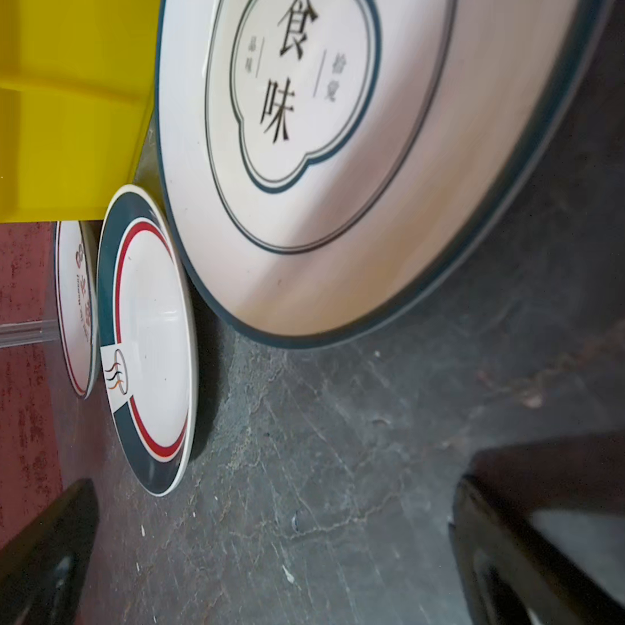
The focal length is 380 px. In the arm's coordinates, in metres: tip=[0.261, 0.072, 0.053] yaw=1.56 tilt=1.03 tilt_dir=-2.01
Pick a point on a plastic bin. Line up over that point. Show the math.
Plastic bin: pixel (50, 17)
Going straight down, the gripper lands at: (377, 450)
Gap right in the image ≈ -0.139 m
Gap up in the image ≈ 0.158 m
Image right, in the arm's axes = (cos(yaw), sin(yaw)) = (cos(1.56), sin(1.56)) = (0.011, 1.000)
Image up, in the arm's axes = (-sin(yaw), cos(yaw)) = (-1.000, 0.011)
Move = gap right × image right + gap up × image up = -0.139 × (0.011, 1.000) + 0.158 × (-1.000, 0.011) = (-0.160, -0.137) m
Target = tip + move = (0.261, 0.072) + (-0.160, -0.137) = (0.101, -0.065) m
Distance to move = √((-0.160)² + (-0.137)²) = 0.211 m
Lined up already (within 0.02 m)? 0.211 ≥ 0.02, so no
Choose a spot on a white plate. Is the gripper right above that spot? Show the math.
White plate: pixel (145, 312)
Going straight down, the gripper lands at: (377, 450)
Gap right in the image ≈ -0.192 m
Gap up in the image ≈ 0.015 m
Image right, in the arm's axes = (cos(yaw), sin(yaw)) = (cos(1.56), sin(1.56)) = (0.011, 1.000)
Image up, in the arm's axes = (-sin(yaw), cos(yaw)) = (-1.000, 0.011)
Move = gap right × image right + gap up × image up = -0.192 × (0.011, 1.000) + 0.015 × (-1.000, 0.011) = (-0.017, -0.192) m
Target = tip + move = (0.261, 0.072) + (-0.017, -0.192) = (0.244, -0.120) m
Distance to move = √((-0.017)² + (-0.192)²) = 0.193 m
Lined up (within 0.02 m)? 0.193 ≥ 0.02, so no
